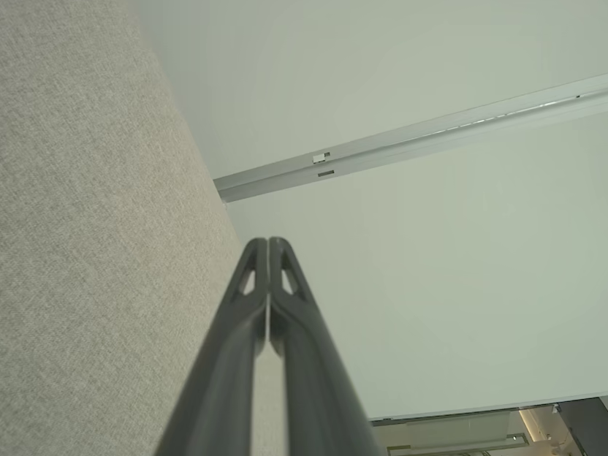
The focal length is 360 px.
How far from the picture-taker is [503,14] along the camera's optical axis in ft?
1.810

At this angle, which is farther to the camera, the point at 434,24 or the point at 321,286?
the point at 321,286

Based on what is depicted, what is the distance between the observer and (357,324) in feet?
3.117

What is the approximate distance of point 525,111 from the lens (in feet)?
2.098

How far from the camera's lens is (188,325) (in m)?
0.266

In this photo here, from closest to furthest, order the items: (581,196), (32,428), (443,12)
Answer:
(32,428), (443,12), (581,196)

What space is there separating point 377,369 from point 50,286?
1.024 meters

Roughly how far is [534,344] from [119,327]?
1065 mm

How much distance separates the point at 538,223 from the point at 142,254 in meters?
0.790

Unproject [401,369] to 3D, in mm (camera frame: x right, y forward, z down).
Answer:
(274, 1041, 402)

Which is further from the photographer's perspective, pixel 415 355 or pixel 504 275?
pixel 415 355

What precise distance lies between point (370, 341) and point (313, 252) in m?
0.333

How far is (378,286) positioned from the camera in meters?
0.875

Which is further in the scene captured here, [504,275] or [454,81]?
[504,275]

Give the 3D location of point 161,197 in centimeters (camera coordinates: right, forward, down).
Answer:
(-11.1, 26.7, -2.3)

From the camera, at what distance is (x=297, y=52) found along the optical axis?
1.893ft

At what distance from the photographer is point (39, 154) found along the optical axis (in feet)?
0.528

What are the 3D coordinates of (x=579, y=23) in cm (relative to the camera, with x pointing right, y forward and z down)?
(40.7, 56.0, -30.3)

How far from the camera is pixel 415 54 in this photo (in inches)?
22.95

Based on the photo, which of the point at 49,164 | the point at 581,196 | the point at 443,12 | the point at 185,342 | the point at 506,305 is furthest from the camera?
the point at 506,305

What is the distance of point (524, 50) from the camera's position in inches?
22.88

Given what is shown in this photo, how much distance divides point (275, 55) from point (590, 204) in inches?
25.92

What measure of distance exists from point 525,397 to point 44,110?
1323mm
